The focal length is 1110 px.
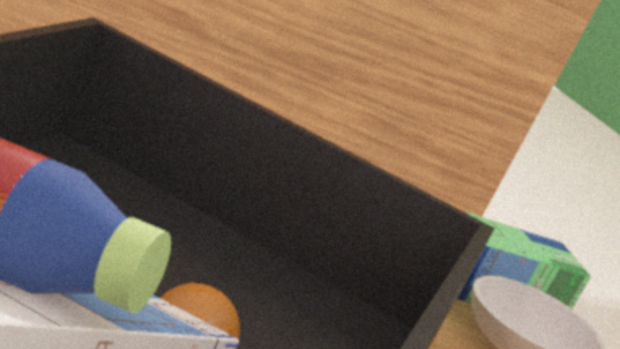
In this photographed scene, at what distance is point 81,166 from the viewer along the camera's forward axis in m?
0.634

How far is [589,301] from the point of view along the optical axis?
2.834 m

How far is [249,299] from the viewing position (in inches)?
22.54

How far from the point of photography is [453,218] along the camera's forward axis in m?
0.603

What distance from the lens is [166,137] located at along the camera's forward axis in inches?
25.35

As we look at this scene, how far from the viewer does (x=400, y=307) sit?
0.623m

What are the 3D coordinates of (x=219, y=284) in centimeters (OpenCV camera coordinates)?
(-4.7, 5.7, 57.4)

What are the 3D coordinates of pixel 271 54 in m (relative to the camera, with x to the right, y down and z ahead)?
(-0.033, -0.103, 0.961)

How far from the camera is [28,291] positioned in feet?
1.234

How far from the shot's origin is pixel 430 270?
2.010ft

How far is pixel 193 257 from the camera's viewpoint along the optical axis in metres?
0.590
